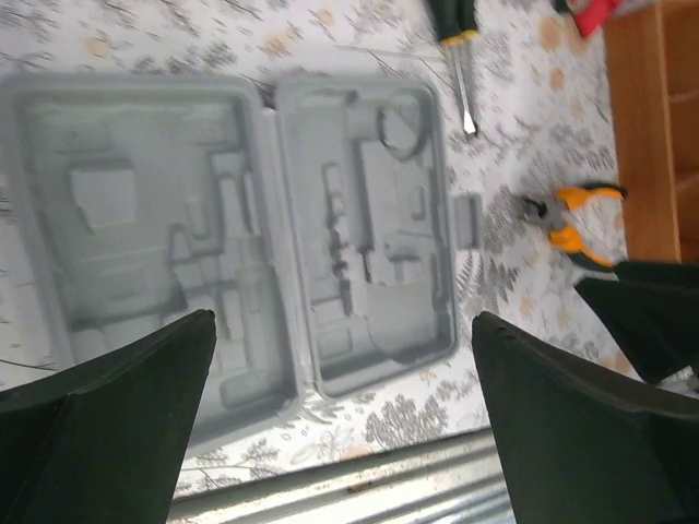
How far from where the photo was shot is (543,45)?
372 mm

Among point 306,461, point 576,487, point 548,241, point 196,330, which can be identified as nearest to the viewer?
point 576,487

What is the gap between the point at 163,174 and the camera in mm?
234

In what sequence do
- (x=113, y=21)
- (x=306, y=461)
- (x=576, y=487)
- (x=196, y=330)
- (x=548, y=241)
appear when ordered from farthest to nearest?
(x=548, y=241) > (x=306, y=461) > (x=113, y=21) > (x=196, y=330) > (x=576, y=487)

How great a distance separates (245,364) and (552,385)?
208 millimetres

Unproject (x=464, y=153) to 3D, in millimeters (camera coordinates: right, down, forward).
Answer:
(90, -91, 338)

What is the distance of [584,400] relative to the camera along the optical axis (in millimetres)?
80

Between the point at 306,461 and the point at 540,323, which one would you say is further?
the point at 540,323

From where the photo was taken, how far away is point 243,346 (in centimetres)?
26.3

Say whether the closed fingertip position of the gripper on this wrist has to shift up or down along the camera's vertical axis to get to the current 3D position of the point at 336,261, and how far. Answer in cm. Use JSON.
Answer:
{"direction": "up", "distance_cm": 2.3}

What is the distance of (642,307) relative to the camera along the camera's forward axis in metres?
0.262

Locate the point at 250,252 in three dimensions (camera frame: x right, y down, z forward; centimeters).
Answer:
(-6.2, -0.9, 26.1)

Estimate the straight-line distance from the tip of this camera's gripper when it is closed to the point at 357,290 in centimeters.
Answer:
13.5

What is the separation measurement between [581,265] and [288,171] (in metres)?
0.307

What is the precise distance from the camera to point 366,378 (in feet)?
0.943

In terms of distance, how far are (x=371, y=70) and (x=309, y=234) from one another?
4.81 inches

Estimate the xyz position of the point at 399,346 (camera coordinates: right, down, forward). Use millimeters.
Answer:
(35, 59, 316)

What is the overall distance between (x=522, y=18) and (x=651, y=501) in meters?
0.395

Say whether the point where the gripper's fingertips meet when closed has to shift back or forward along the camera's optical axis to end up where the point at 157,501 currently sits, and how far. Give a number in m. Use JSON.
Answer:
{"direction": "back", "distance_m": 0.042}

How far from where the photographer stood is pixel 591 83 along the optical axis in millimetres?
409

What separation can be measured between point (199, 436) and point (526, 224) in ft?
1.025

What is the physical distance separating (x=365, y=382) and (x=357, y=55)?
221 mm

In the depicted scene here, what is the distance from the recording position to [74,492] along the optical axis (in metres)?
0.075

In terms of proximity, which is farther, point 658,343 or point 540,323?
point 540,323

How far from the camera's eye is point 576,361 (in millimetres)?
99

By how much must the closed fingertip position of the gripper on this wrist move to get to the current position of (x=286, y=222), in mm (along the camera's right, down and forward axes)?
(-37, -47, 117)

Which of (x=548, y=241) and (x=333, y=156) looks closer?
(x=333, y=156)
